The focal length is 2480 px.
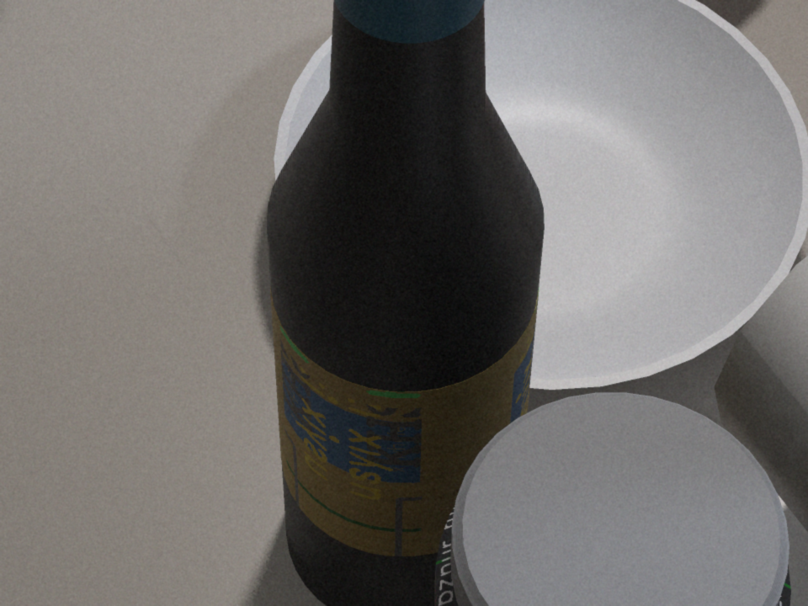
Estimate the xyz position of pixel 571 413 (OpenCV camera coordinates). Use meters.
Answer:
(0.033, 0.022, 0.490)

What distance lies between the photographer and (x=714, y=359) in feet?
2.226

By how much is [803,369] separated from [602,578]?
0.089 metres

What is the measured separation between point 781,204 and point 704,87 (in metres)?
0.049

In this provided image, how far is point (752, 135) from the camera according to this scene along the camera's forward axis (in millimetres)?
697

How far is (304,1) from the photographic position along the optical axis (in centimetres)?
74.9

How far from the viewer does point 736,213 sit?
2.267ft

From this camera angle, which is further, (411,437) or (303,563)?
(303,563)

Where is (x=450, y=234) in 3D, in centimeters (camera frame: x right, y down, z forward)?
(1.0, -1.4, 50.5)

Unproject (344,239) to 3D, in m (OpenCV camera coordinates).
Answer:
(-0.012, -0.013, 0.507)

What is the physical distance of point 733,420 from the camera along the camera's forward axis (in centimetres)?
56.3

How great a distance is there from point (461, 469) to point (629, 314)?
127 millimetres

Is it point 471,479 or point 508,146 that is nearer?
point 471,479

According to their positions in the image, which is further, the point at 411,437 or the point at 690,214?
the point at 690,214

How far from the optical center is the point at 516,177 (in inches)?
20.34

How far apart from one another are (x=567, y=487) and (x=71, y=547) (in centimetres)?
20.3

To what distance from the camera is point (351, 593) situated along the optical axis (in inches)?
24.43

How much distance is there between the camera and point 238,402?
0.669 metres

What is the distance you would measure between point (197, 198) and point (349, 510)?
0.502 ft

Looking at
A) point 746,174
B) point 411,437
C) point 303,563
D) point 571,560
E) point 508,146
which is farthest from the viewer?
point 746,174

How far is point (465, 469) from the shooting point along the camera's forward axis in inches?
22.48

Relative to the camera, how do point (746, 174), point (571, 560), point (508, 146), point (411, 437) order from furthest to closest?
point (746, 174) → point (411, 437) → point (508, 146) → point (571, 560)

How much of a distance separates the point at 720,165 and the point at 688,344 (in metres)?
0.073
